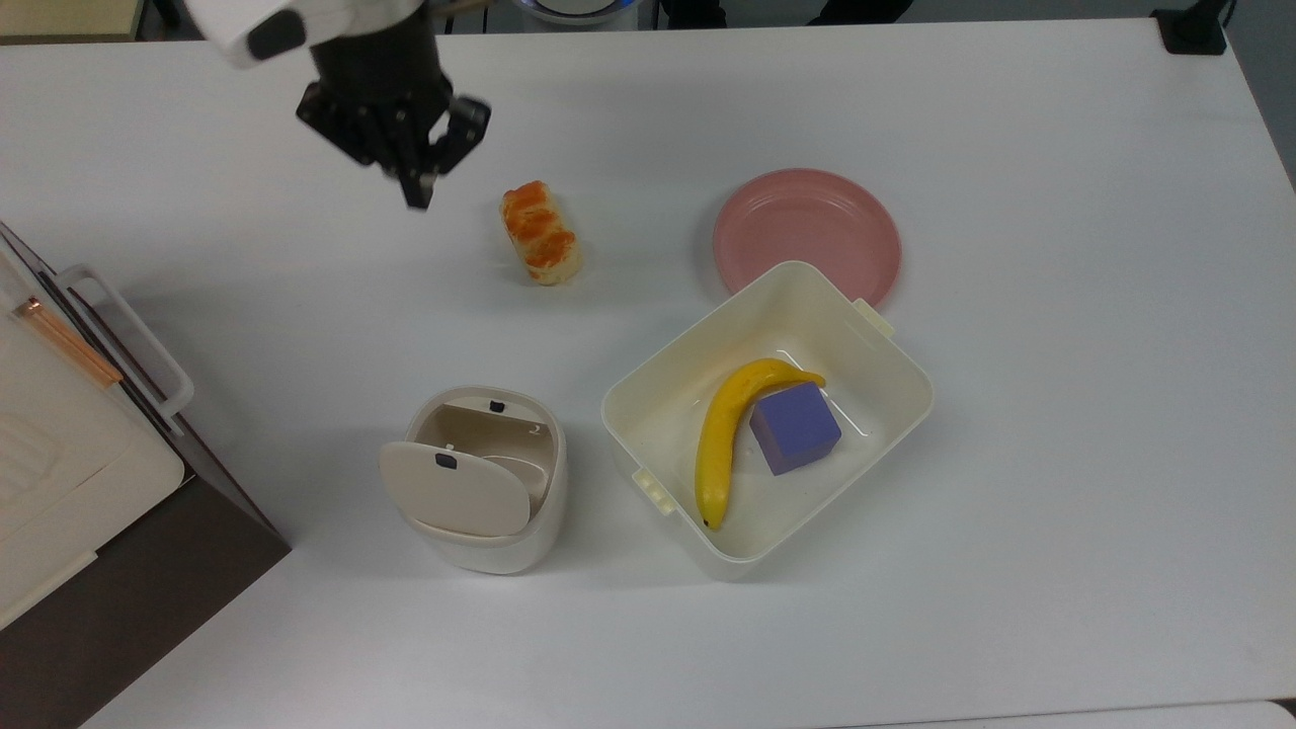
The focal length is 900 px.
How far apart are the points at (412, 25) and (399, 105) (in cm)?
6.8
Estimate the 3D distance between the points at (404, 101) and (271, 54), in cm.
10.6
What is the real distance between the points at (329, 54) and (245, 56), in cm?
5.5
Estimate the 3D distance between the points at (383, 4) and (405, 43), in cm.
3.7
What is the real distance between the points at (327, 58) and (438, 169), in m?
0.119
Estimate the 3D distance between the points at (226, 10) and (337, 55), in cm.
6.5
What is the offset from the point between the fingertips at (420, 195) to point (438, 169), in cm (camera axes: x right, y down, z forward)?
2.5, -0.9, -5.1
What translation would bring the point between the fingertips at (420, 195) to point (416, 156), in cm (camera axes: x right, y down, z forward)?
1.1, -1.6, -5.6
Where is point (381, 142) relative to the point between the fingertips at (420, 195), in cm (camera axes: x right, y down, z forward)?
-0.8, -2.2, -7.2
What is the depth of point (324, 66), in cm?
52.4
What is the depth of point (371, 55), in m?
0.510
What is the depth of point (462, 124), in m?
0.591
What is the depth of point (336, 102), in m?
0.581
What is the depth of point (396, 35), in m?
0.508
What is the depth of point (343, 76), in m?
0.524
